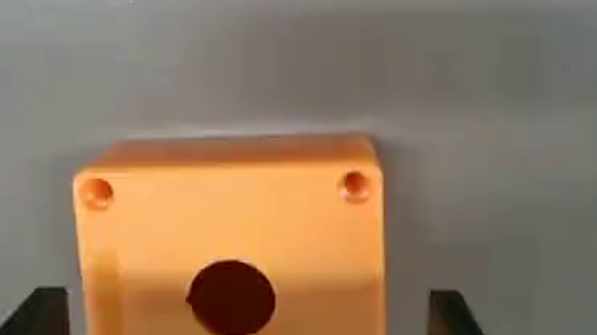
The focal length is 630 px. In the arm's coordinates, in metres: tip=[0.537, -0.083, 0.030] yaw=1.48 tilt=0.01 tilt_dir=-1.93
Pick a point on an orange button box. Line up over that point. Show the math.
Orange button box: pixel (231, 274)
Spot straight below the gripper: (253, 291)
Gap right in the image: about -0.006 m
Gap up in the image: about 0.003 m
Image right, in the arm's axes = (cos(yaw), sin(yaw)) = (cos(1.48), sin(1.48)) = (0.091, 0.996)
Image up, in the arm's axes = (-sin(yaw), cos(yaw)) = (-0.996, 0.091)
Move = gap right * image right + gap up * image up = -0.006 * (0.091, 0.996) + 0.003 * (-0.996, 0.091) = (-0.004, -0.006) m
Goal = tip + move = (0.537, -0.083) + (-0.004, -0.006) = (0.533, -0.089) m
Length of the move = sqrt((-0.004)^2 + (-0.006)^2) = 0.007 m
Lined up before the move (within 0.02 m)? 0.007 < 0.02, so yes
